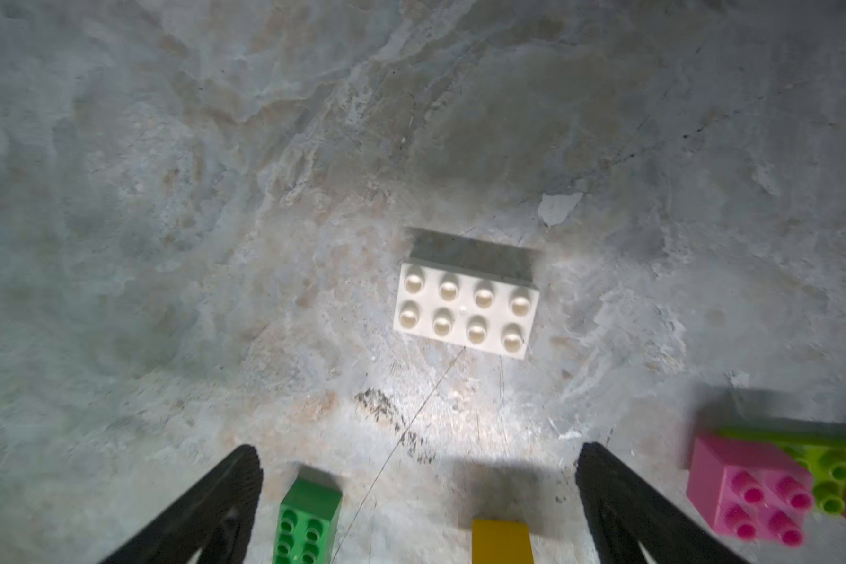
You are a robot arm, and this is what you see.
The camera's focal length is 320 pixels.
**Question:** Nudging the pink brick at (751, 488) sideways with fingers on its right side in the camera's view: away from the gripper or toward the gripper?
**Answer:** Toward the gripper

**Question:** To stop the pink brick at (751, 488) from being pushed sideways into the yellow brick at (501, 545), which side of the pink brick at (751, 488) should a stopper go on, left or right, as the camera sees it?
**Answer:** Left

